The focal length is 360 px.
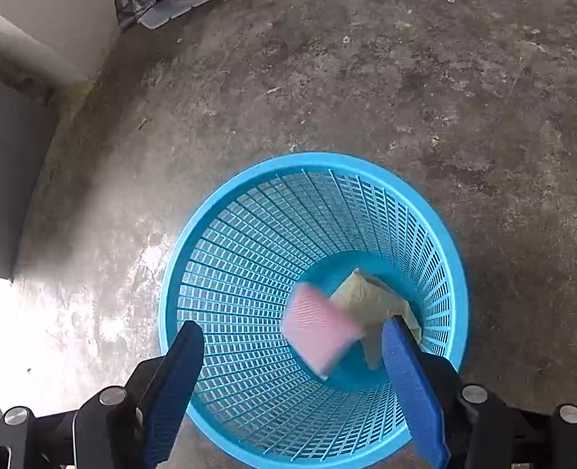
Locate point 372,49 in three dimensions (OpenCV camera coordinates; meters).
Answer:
(0.143, -0.316, 0.537)

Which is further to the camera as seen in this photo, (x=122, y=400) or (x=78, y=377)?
(x=78, y=377)

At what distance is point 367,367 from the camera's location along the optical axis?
1.276 feet

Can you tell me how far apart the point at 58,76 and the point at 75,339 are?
81.1 cm

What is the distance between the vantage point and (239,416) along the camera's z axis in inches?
11.23

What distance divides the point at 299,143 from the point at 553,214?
1.276 ft

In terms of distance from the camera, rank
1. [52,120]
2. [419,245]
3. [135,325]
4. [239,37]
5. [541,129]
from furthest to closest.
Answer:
[52,120]
[239,37]
[135,325]
[541,129]
[419,245]

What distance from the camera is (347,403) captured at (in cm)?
34.6

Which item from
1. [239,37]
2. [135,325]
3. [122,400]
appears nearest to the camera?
[122,400]

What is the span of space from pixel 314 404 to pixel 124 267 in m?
0.46

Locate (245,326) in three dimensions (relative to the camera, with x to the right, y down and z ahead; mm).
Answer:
(-47, 99, 374)

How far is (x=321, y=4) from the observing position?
0.61 metres

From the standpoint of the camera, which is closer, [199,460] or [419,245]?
[419,245]

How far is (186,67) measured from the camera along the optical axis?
719 millimetres

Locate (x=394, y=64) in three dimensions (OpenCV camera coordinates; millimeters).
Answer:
(172, -276, 513)

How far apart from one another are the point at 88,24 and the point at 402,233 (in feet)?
3.65

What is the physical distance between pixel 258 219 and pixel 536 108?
1.424 feet

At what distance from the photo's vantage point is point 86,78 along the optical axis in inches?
35.62

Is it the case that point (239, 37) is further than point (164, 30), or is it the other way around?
point (164, 30)

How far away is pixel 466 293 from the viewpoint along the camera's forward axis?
20.7cm

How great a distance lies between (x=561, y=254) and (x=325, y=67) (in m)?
0.47

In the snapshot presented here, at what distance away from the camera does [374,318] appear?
1.246 ft

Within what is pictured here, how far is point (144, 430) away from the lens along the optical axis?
2.62 inches
